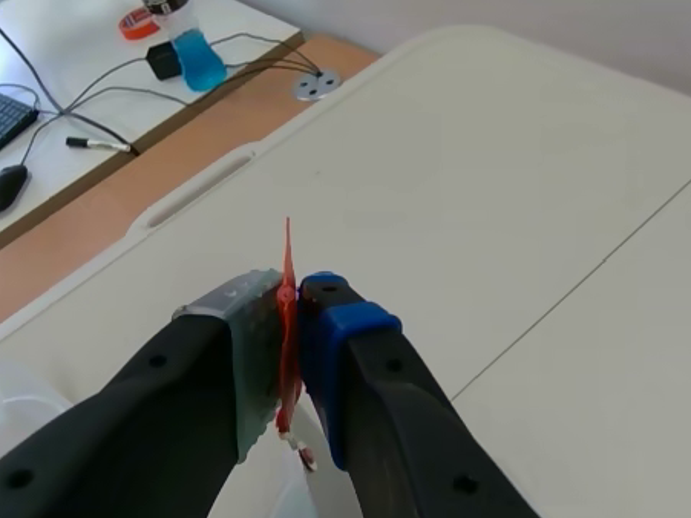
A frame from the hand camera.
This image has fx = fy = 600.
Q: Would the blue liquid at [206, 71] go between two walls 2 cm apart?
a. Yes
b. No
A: b
